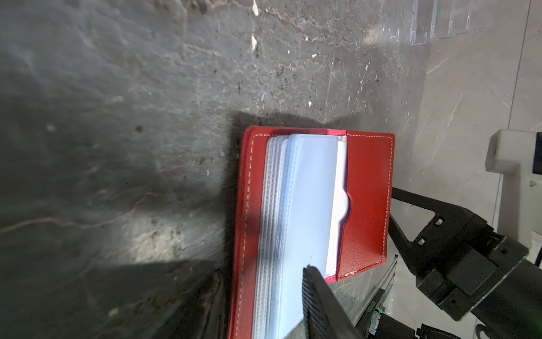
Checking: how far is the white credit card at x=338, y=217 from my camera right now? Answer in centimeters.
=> 14.3
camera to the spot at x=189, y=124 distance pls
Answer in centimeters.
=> 7.4
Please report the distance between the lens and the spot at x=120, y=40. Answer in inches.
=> 2.2
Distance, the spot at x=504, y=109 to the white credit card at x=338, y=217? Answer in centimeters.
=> 68.2
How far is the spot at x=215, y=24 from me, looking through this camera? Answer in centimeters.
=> 7.5
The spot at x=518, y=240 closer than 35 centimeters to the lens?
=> yes
